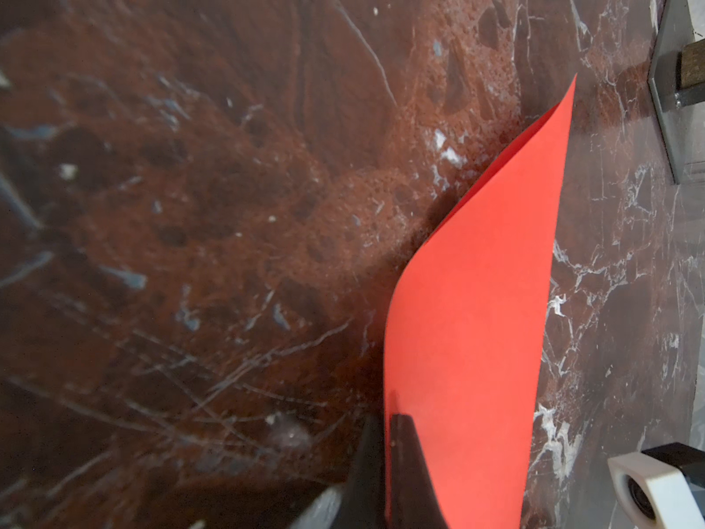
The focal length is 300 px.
- the paper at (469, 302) L-R distance from jaws: right by 31 mm
- the paper approach depth from the jaw tips: 35 mm
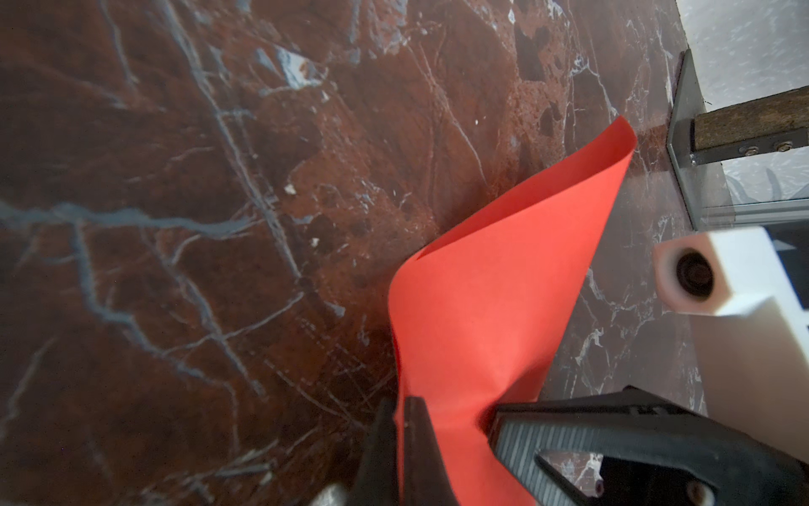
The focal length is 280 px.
- the paper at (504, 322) L-R distance from jaws: right by 43 mm
- the paper approach depth from the jaw tips: 34 mm
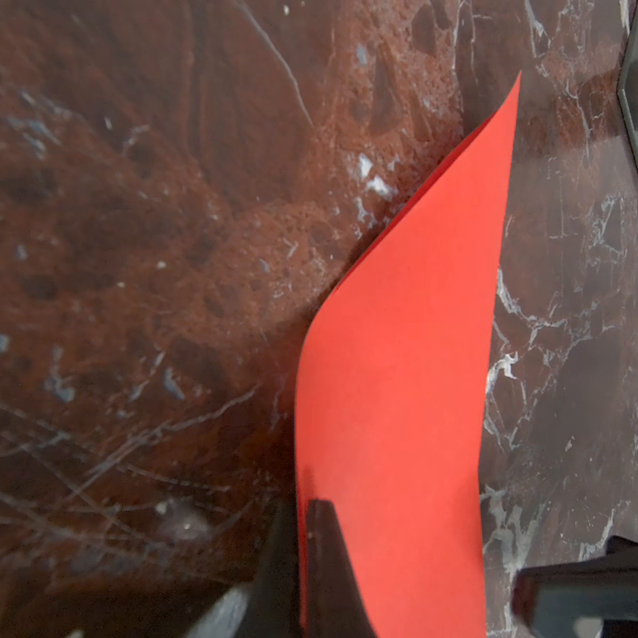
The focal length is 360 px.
- the paper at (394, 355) L-R distance from jaws: right by 28 mm
- the paper approach depth from the jaw tips: 35 mm
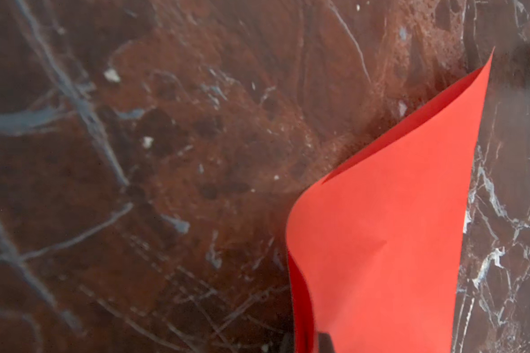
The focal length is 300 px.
- the paper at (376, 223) L-R distance from jaws: right by 26 mm
- the paper approach depth from the jaw tips: 33 mm
